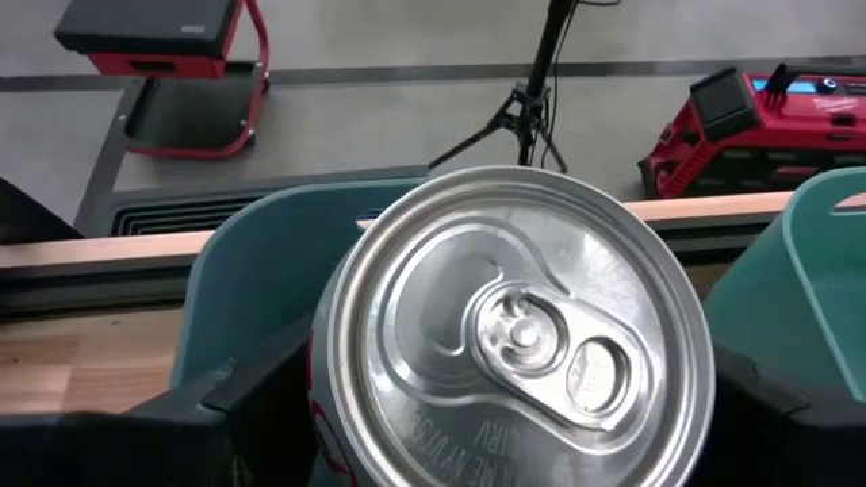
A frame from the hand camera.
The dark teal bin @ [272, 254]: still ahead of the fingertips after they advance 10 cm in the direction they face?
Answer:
no
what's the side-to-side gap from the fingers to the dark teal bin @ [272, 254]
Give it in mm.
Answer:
left: 68 mm
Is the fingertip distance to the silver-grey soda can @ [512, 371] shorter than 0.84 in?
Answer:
no
